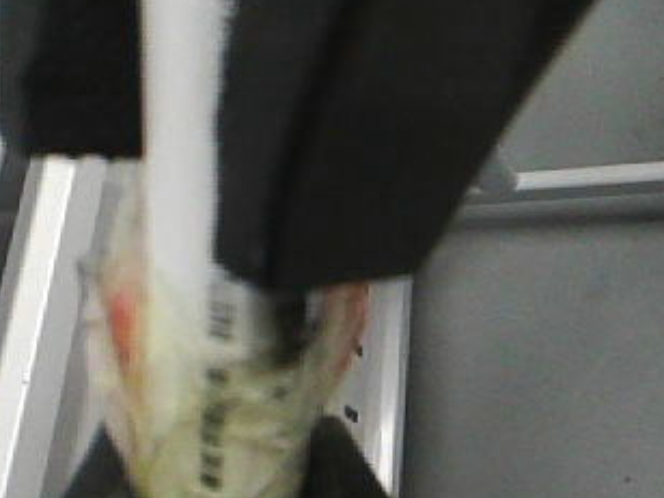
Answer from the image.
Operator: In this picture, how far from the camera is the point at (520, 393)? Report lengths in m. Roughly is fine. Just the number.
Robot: 1.06
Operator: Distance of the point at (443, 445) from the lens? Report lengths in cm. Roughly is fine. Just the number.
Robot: 107
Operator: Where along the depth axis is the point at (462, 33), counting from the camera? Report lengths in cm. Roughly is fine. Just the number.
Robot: 6
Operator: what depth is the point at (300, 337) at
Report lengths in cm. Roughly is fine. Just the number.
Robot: 8
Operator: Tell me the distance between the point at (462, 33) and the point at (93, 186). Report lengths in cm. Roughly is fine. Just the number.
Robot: 31
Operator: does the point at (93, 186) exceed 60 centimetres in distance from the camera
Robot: No
